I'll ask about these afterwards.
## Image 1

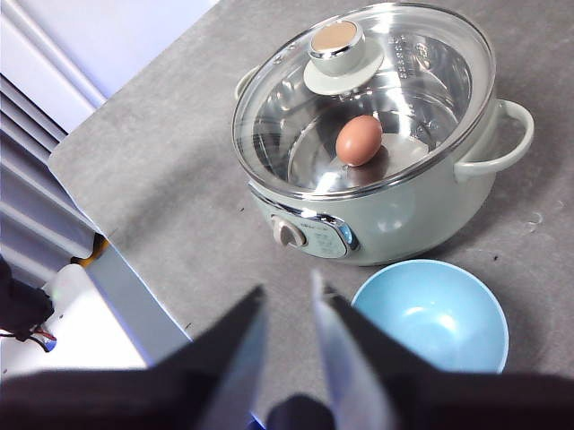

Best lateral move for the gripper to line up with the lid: right.
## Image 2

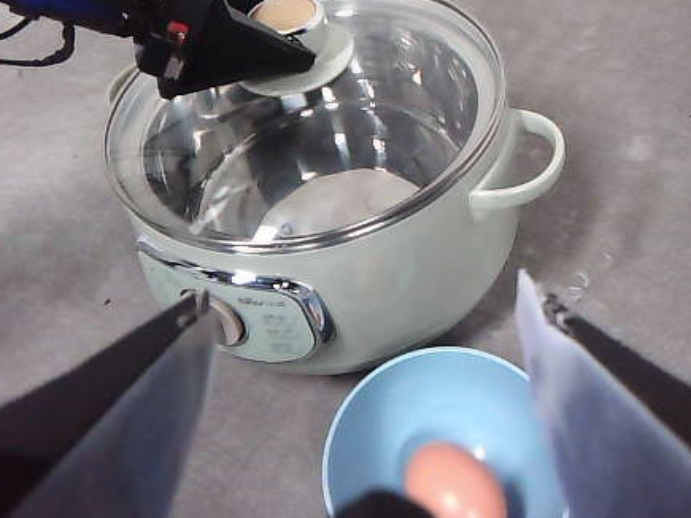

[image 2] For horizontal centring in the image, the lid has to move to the right.
